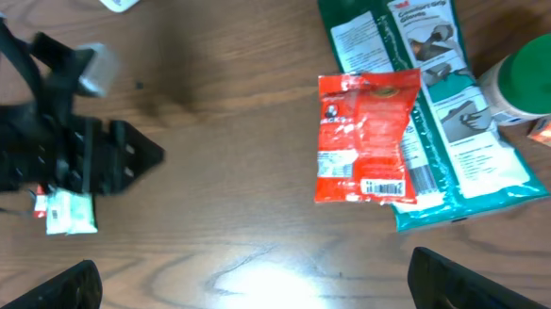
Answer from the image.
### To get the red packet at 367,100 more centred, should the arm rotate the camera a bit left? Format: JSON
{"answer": "no"}

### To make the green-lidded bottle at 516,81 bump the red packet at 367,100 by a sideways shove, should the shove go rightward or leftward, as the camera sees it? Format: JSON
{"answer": "leftward"}

